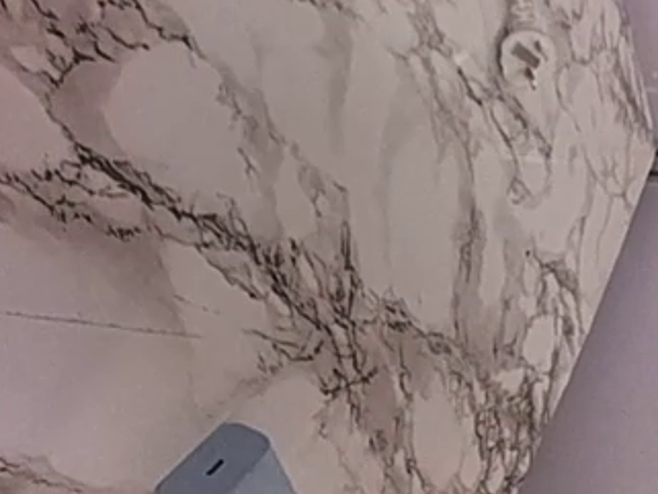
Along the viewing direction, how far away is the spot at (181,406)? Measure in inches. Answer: 9.7 inches.
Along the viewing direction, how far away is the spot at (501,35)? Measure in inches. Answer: 14.5 inches.
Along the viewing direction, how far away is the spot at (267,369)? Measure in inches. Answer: 10.8 inches.
